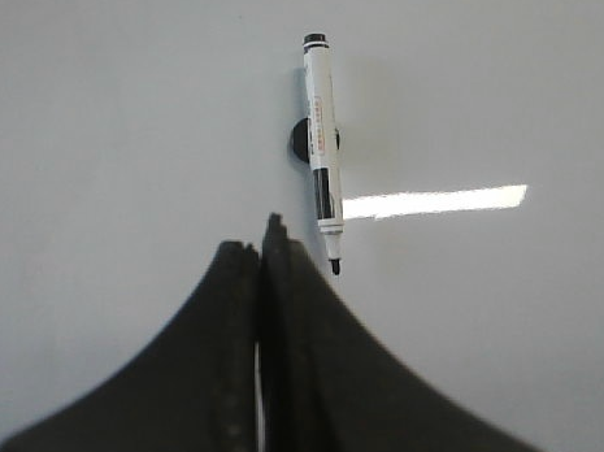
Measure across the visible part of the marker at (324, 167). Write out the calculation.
Actual size ≈ 13.5 cm
Endpoints: (313, 34), (333, 271)
Apparent size = √((333 - 313)² + (271 - 34)²) = 238 px
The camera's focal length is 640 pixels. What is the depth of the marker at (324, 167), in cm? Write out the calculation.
Distance from the camera = focal length · actual size / apparent size = 640 · 13.5 / 238 = 36.3 cm
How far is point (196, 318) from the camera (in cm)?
9.2
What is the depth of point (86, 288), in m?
0.367
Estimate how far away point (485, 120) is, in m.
0.383
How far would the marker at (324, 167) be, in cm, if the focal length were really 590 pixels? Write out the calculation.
Distance from the camera = focal length · actual size / apparent size = 590 · 13.5 / 238 = 33.5 cm
